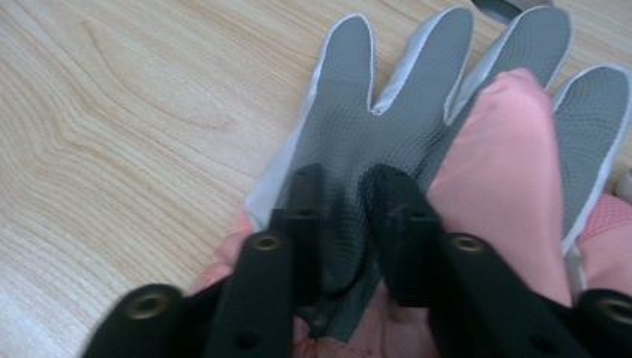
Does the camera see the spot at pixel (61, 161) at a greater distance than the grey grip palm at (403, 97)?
Yep.
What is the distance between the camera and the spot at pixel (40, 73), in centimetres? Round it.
~14 cm.
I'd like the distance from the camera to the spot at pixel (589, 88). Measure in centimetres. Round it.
~11 cm.
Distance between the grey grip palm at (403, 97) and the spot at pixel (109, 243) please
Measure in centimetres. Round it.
~11 cm.
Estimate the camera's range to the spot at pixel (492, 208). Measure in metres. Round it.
~0.09 m.
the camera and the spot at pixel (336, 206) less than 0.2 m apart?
Yep.
